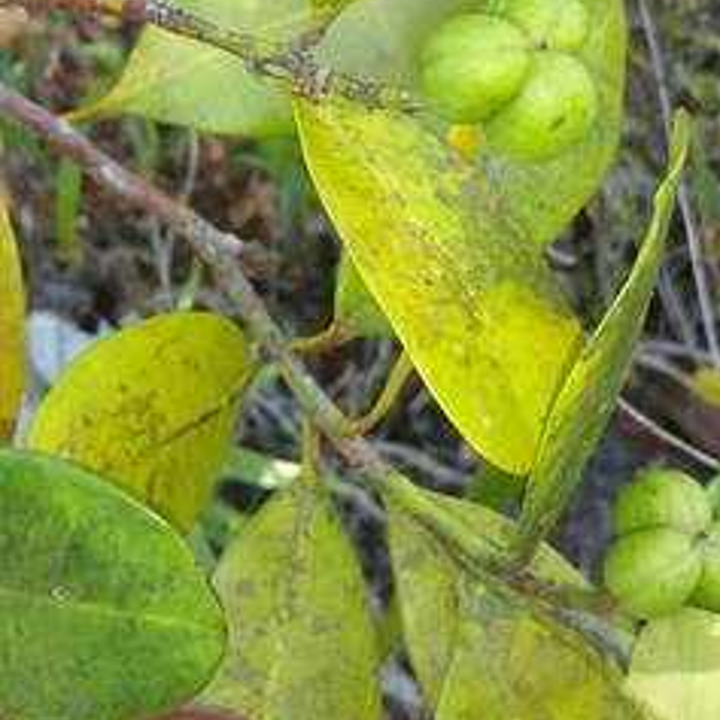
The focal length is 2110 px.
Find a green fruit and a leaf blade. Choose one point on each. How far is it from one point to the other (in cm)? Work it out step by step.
Green fruit: pixel (472, 68), depth ≈ 30.4 cm
Leaf blade: pixel (445, 271), depth ≈ 31.3 cm
Offset across the image ≈ 3.0 cm
Depth offset = 31.3 - 30.4 = 0.9 cm
Distance = √(offset across the image² + depth offset²) = √(3.0² + 0.9²) = 3.1 cm
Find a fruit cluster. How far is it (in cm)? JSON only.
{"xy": [514, 71], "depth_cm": 30.4}
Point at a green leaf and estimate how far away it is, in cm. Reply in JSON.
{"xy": [600, 369], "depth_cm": 27.9}
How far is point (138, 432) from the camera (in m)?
0.359
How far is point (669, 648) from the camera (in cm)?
32.2
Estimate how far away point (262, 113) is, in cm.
39.9
